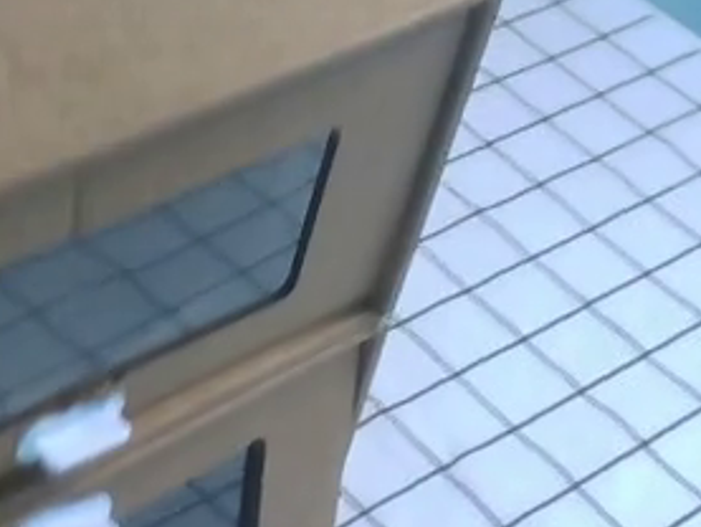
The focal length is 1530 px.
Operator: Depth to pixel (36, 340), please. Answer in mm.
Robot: 419 mm.
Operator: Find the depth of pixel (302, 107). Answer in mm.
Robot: 417 mm.
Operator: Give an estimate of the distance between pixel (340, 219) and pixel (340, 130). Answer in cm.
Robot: 4.2 cm.
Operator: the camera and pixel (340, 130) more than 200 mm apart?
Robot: Yep.
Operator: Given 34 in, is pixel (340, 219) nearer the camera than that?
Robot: Yep.
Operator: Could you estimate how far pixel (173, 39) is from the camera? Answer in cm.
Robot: 40.7 cm.
